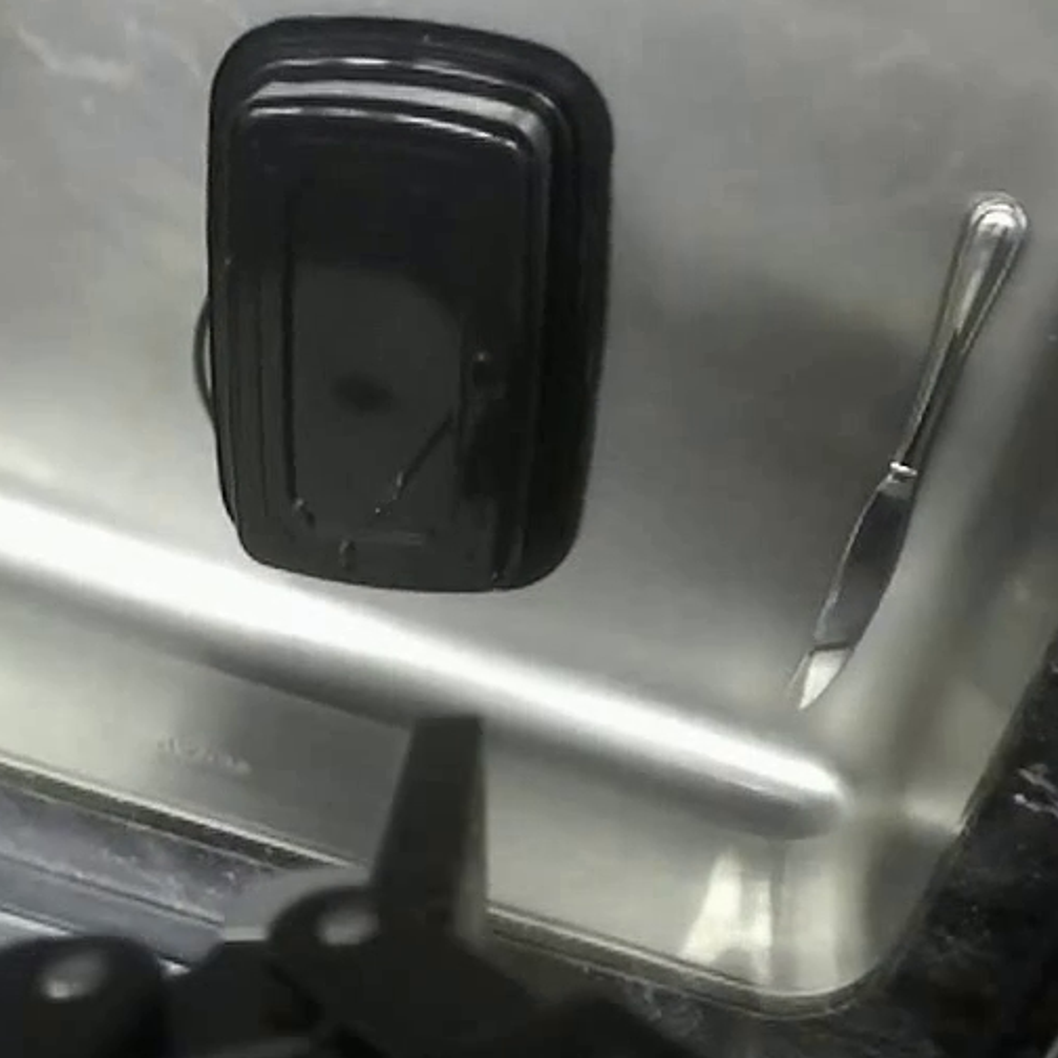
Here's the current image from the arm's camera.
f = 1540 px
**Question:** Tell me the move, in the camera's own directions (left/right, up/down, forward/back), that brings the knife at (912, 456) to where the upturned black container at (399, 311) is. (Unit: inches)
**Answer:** Left by 7.7 inches, up by 2.0 inches, back by 1.2 inches

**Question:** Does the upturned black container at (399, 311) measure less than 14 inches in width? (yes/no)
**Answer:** Yes

